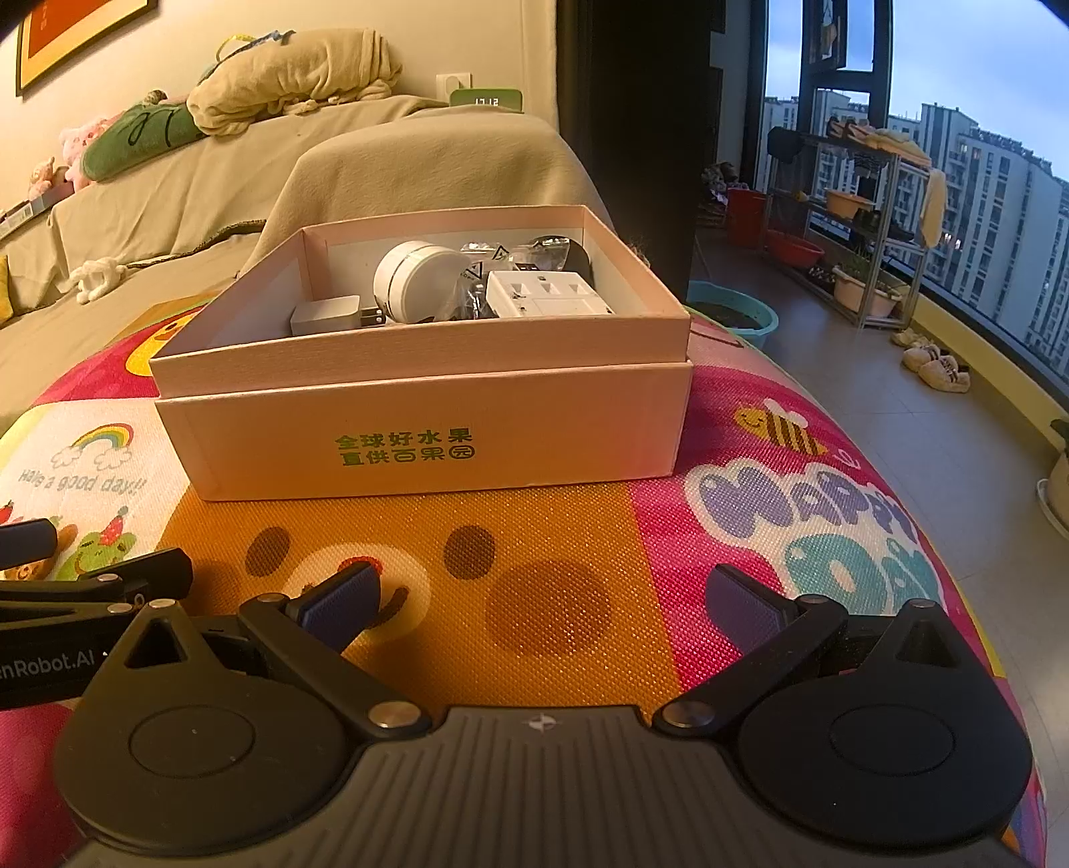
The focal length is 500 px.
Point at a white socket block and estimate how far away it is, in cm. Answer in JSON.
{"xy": [545, 294], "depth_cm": 21.7}
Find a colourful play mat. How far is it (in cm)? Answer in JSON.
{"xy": [554, 534], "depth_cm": 17.0}
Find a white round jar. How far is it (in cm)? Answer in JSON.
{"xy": [415, 281], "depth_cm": 25.1}
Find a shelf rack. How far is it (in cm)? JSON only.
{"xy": [862, 221], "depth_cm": 157.8}
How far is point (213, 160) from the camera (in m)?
0.79
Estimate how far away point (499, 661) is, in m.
0.13
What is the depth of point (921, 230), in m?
1.44
